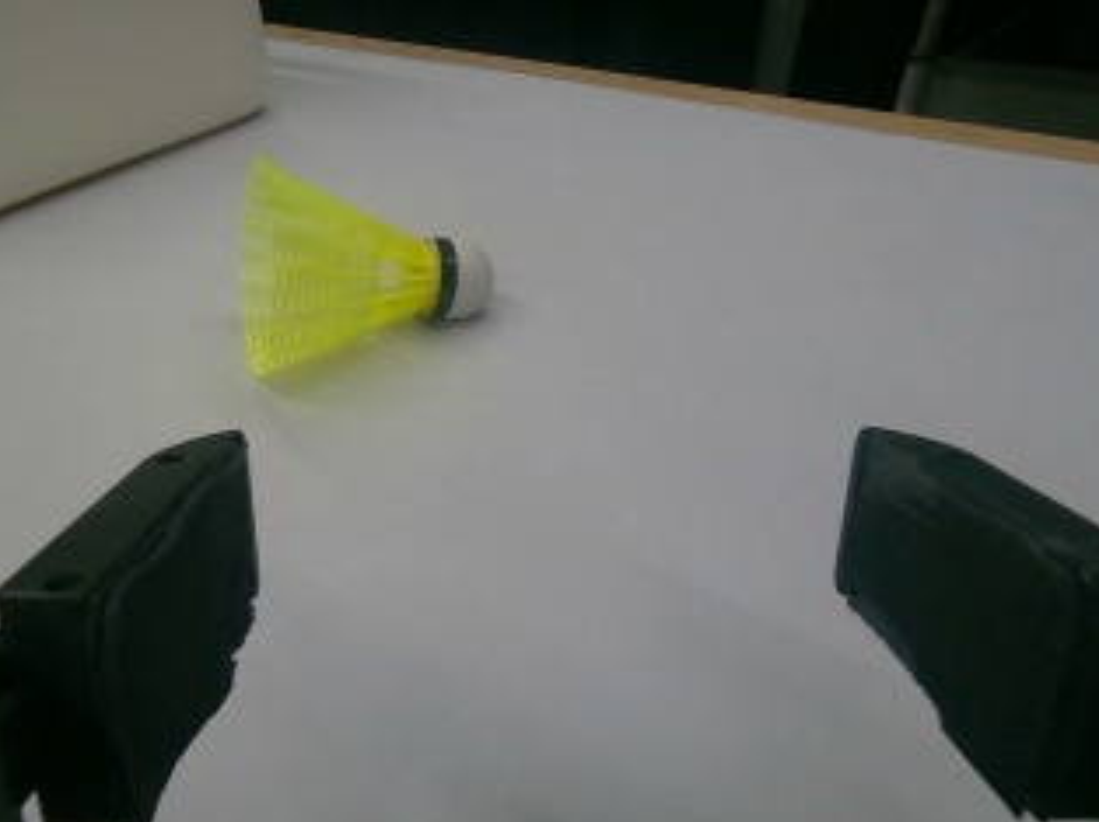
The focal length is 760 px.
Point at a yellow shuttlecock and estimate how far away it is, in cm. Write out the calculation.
Position in the image: (341, 274)
Endpoints: (243, 267), (488, 267)
Apparent span = 488 - 243 = 245 px
True span: about 7.6 cm
Depth = focal length * true span / apparent span = 760 * 7.6 / 245 = 23.6 cm
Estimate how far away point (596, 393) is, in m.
0.226
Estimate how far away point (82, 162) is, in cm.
35.8
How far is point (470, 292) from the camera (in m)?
0.247
